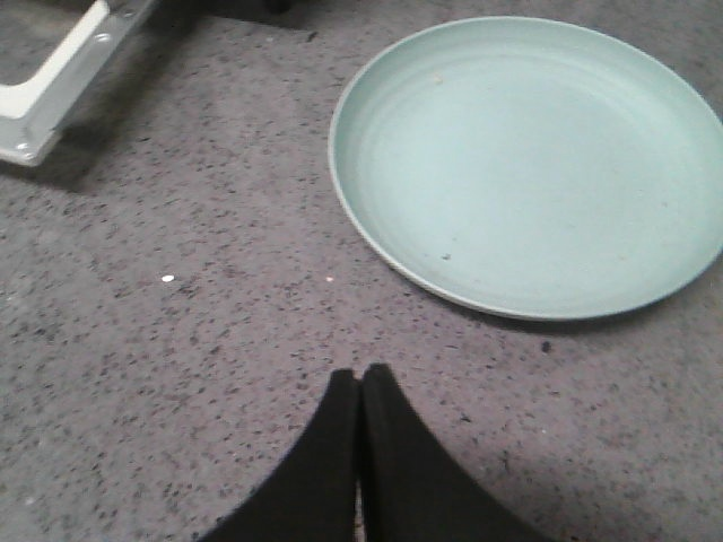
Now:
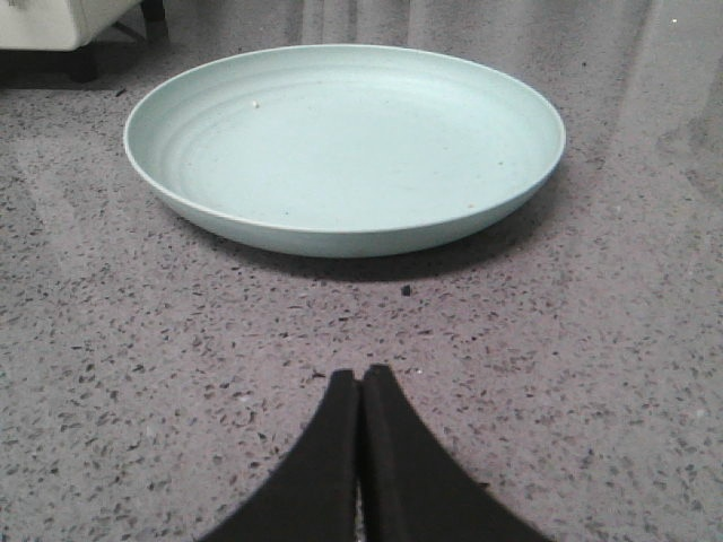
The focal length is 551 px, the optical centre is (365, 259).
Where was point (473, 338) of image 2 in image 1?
[593, 407]
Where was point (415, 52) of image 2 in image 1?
[606, 38]
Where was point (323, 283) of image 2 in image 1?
[477, 325]
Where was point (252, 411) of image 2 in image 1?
hidden
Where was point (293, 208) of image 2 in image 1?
[459, 233]
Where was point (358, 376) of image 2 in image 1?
[497, 430]
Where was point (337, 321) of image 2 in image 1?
[484, 368]
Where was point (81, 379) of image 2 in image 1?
[303, 384]
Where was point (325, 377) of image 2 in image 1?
[470, 422]
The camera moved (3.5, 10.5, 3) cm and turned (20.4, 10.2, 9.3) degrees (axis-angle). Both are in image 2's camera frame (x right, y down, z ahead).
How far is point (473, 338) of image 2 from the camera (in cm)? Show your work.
Same point in image 1: (593, 407)
Lens distortion: small
With the camera's turn undone = (593, 407) rotated by (-20.4, -10.2, -9.3) degrees = (551, 593)
Shift in y = 593 - 338 = 255 px
Pixels from centre = 593 - 259 = 334 px
Depth = (focal length × move down - pixels from centre × move ahead) / shift = (551 × 10.5 - 334 × 3) / 255 = (5785.5 - 1002) / 255 = 4783.5 / 255 = 18.8 cm
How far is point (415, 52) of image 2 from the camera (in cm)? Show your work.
Same point in image 1: (606, 38)
Lens distortion: small
With the camera's turn undone = (606, 38) rotated by (-20.4, -10.2, -9.3) degrees = (464, 227)
Shift in y = 227 - 52 = 175 px
Pixels from centre = 227 - 259 = -32 px
Depth = (focal length × move down - pixels from centre × move ahead) / shift = (551 × 10.5 - (-32) × 3) / 175 = (5785.5 - (-96)) / 175 = 5881.5 / 175 = 33.6 cm
